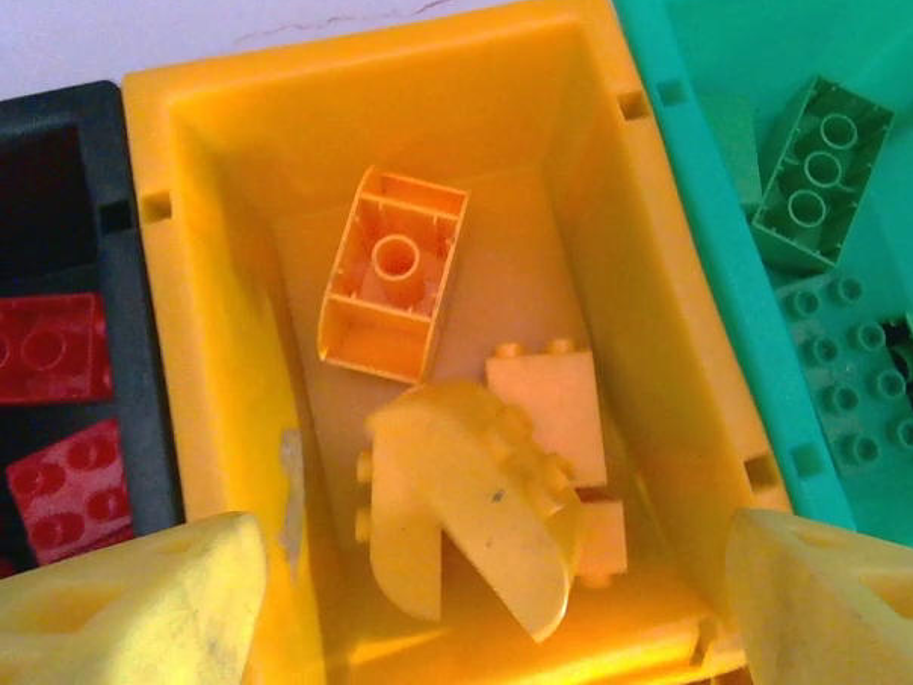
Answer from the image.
### To bring the yellow bin at column 365, row 65 to the green bin at column 685, row 183, is the motion to the right or to the left in the image?
Right

### For reaching the green bin at column 685, row 183, does the yellow bin at column 365, row 65 go up or down in the picture?
Down

